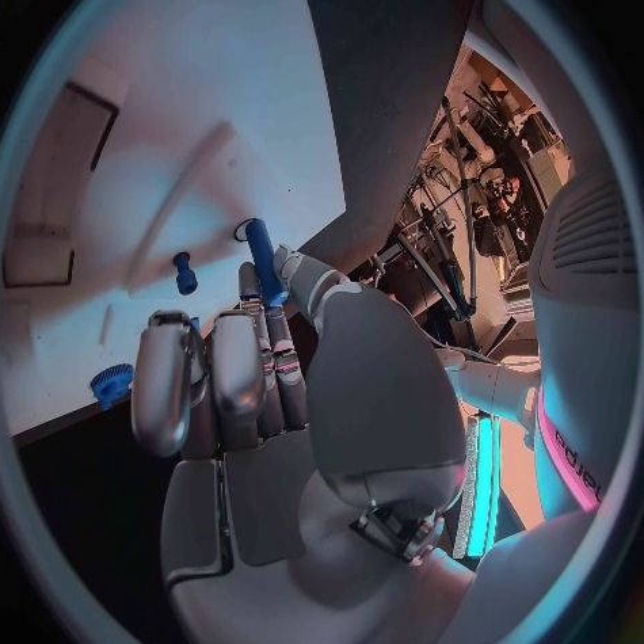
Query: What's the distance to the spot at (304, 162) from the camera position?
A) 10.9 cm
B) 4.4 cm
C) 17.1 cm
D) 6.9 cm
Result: A
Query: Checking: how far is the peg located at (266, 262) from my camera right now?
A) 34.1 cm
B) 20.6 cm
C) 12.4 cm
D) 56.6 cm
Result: C
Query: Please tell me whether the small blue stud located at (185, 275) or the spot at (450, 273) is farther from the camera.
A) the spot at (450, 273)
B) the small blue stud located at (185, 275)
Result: A
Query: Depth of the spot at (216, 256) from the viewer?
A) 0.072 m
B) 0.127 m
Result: B
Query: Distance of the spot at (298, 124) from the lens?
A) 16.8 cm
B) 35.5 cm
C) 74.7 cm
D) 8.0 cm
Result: D
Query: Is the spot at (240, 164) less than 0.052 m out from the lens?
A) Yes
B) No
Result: B
